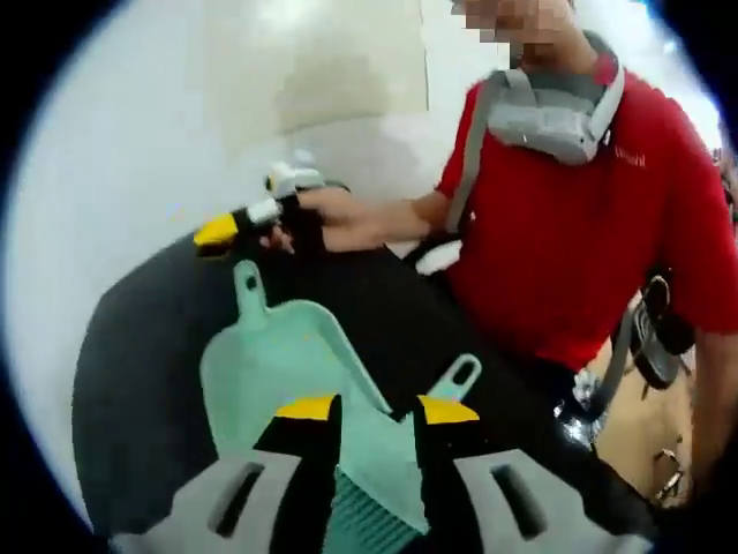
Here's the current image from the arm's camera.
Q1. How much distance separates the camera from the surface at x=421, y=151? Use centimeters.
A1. Looks like 68 centimeters.

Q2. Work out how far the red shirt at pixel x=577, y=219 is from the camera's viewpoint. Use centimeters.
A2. Close to 19 centimeters.

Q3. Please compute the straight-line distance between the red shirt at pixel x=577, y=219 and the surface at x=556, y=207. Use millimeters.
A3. Close to 29 millimeters.

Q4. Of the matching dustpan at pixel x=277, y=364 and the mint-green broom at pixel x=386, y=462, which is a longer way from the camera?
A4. The matching dustpan lies farther out.

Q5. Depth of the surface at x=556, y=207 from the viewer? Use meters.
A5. Roughly 0.21 meters.

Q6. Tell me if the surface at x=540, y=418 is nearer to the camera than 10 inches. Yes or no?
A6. yes

